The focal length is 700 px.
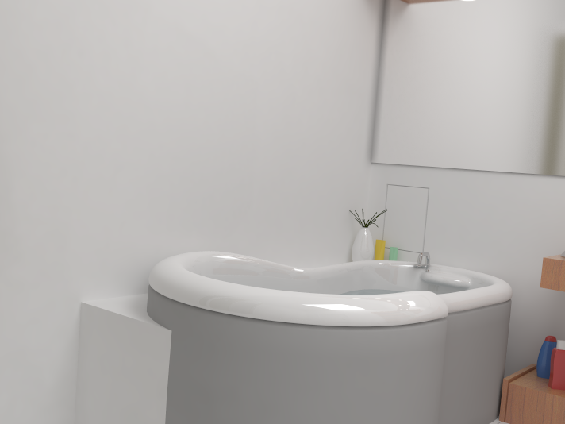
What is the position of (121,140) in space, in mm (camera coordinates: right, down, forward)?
(-564, -252, 2439)

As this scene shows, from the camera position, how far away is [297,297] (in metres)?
1.97

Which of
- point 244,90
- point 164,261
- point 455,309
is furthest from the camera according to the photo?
point 244,90

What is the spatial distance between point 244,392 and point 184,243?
907 millimetres

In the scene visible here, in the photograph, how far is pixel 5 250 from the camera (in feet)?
6.97

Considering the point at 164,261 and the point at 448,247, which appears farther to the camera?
the point at 448,247

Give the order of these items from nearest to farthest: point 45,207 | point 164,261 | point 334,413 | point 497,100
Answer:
1. point 334,413
2. point 45,207
3. point 164,261
4. point 497,100

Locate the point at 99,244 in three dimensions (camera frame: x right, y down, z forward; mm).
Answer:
(-635, 112, 2409)

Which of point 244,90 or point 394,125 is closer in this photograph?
point 244,90

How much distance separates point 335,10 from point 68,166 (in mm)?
1669

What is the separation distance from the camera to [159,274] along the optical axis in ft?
7.29

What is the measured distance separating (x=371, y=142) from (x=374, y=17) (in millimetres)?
646

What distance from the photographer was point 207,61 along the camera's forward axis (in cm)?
273

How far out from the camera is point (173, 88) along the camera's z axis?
2.61m

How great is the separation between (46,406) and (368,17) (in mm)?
2431

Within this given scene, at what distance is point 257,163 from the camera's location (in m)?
3.04

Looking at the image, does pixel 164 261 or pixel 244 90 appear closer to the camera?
pixel 164 261

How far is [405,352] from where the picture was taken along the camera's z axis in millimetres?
2053

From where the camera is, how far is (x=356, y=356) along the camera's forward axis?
1970 mm

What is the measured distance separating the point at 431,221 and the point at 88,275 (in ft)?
6.12

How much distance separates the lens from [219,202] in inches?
113

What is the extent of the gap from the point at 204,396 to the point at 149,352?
0.84 feet

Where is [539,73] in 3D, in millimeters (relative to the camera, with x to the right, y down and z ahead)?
(1156, -626, 3257)
